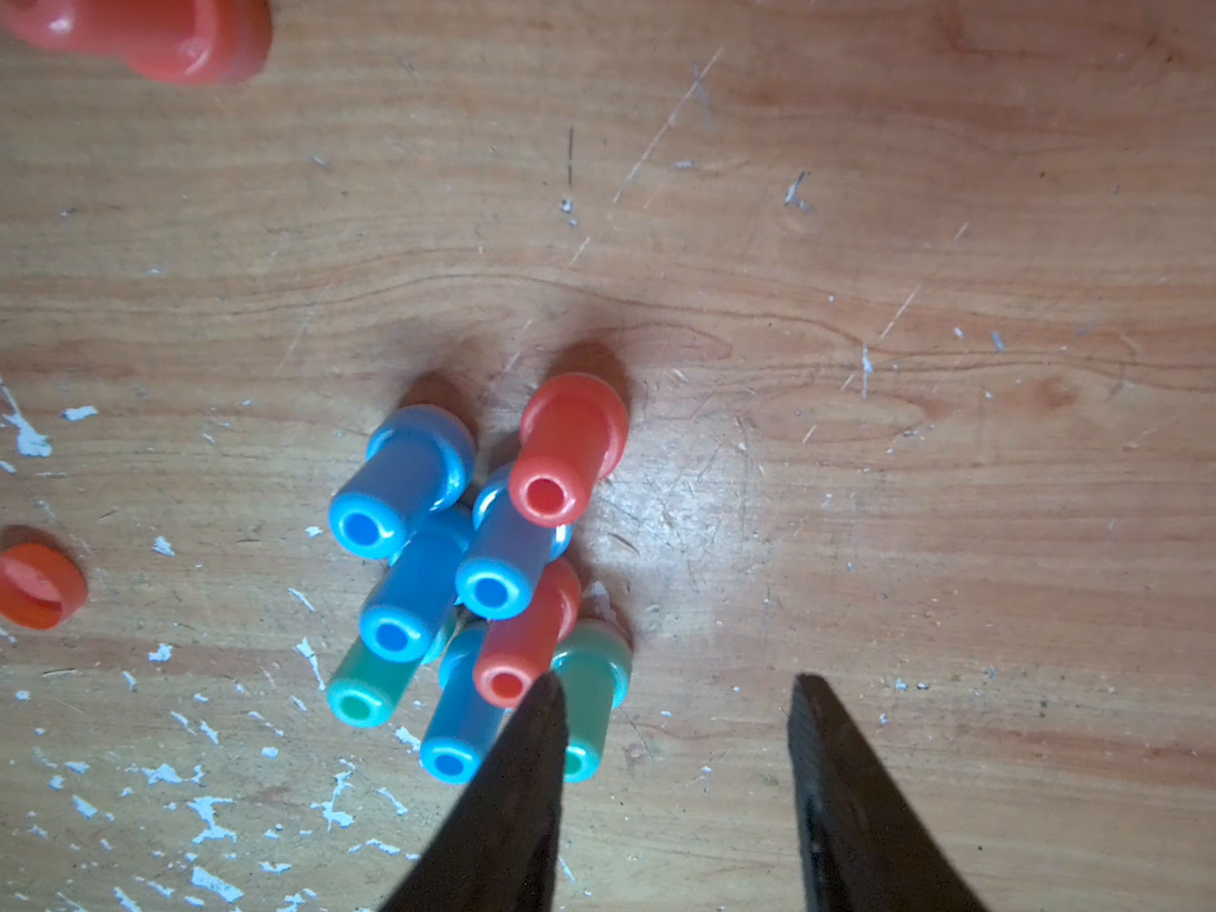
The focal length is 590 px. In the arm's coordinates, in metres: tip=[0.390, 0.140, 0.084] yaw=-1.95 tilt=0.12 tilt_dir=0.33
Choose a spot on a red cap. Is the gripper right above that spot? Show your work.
Red cap: at (31, 582)
Spot straight below the gripper: (705, 479)
Offset right in the image ≈ -0.208 m
Offset up in the image ≈ -0.040 m
Image right, in the arm's axes = (cos(yaw), sin(yaw)) = (cos(-1.95), sin(-1.95)) = (-0.370, -0.929)
Image up, in the arm's axes = (-sin(yaw), cos(yaw)) = (0.929, -0.370)
Move = offset right × image right + offset up × image up = -0.208 × (-0.370, -0.929) + (-0.040) × (0.929, -0.370) = (0.040, 0.208) m
New position = tip + move = (0.390, 0.140) + (0.040, 0.208) = (0.430, 0.348) m
Distance to move = √(0.040² + 0.208²) = 0.212 m
Lined up (within 0.02 m)? 0.212 ≥ 0.02, so no
